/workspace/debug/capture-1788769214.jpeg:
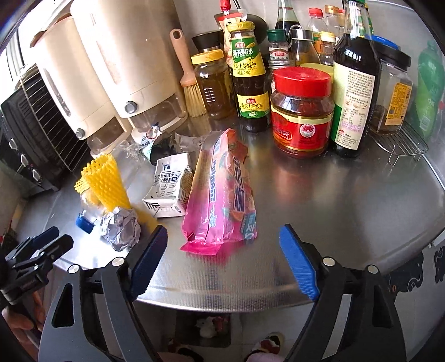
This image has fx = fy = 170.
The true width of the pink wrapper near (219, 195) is 2.9 inches.
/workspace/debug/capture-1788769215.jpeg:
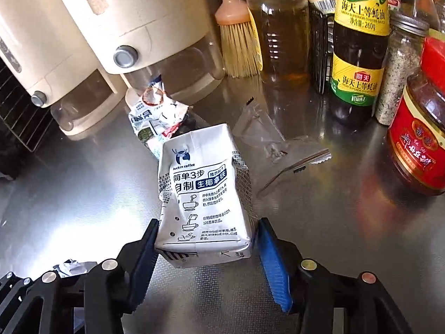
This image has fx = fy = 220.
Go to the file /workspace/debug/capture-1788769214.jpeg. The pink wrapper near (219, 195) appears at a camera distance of 7.0 inches.
